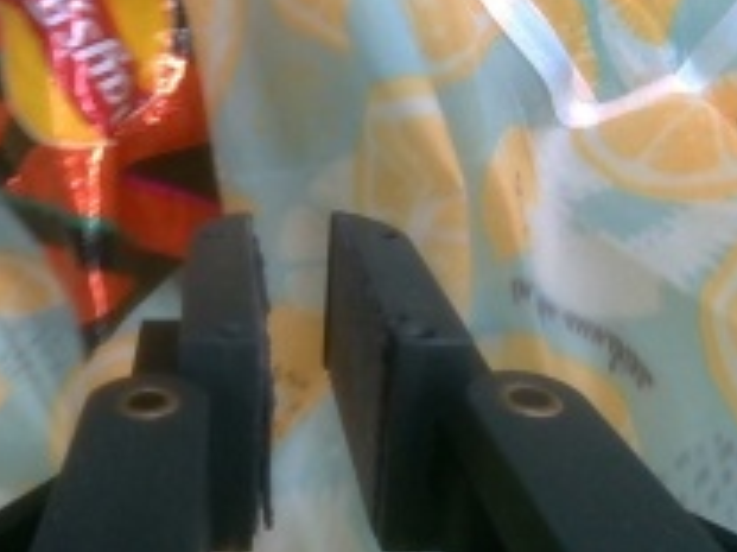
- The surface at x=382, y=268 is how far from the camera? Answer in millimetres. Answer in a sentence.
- Relative to the camera, the surface at x=382, y=268 sits at a depth of 91 millimetres.
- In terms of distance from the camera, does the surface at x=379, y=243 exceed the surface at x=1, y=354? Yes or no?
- No
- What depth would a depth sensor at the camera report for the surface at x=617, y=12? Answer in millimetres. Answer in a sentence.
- The distance between the lens and the surface at x=617, y=12 is 233 millimetres.
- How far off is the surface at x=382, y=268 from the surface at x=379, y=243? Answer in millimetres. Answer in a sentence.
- The segment joining the surface at x=379, y=243 and the surface at x=382, y=268 has a length of 7 millimetres.
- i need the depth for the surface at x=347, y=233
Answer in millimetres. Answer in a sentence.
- The distance between the lens and the surface at x=347, y=233 is 103 millimetres.
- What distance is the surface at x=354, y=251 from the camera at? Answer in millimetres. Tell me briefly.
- The surface at x=354, y=251 sits 96 millimetres from the camera.
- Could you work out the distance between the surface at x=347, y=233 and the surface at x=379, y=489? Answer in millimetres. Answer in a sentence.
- The real-world distance between the surface at x=347, y=233 and the surface at x=379, y=489 is approximately 35 millimetres.
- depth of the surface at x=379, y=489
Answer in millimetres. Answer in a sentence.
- The distance from the camera to the surface at x=379, y=489 is 81 millimetres.
